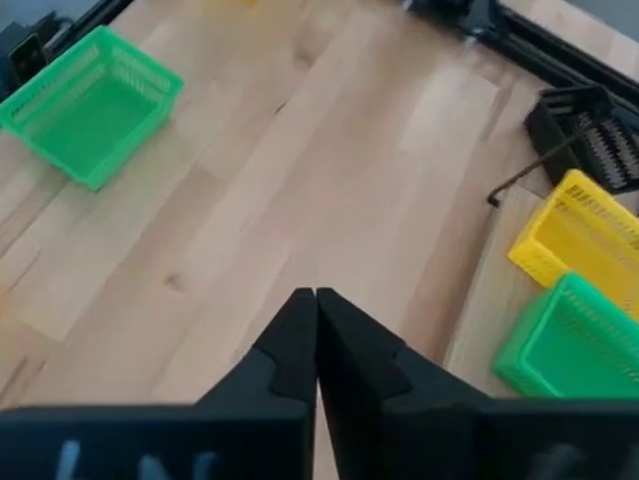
the surface at x=342, y=104/the surface at x=597, y=197 farther from lens ... The surface at x=342, y=104.
the surface at x=303, y=224/the surface at x=615, y=142 farther from lens ... The surface at x=615, y=142.
spatial distance the surface at x=230, y=316 to the surface at x=303, y=224 ... 13.3 cm.
distance camera to the surface at x=332, y=134 ... 55.2 cm.
depth to the surface at x=104, y=78 ... 48.3 cm.
the surface at x=230, y=316 observed depth ... 43.8 cm.
true distance the surface at x=342, y=104 to the surface at x=104, y=78 ... 29.2 cm.
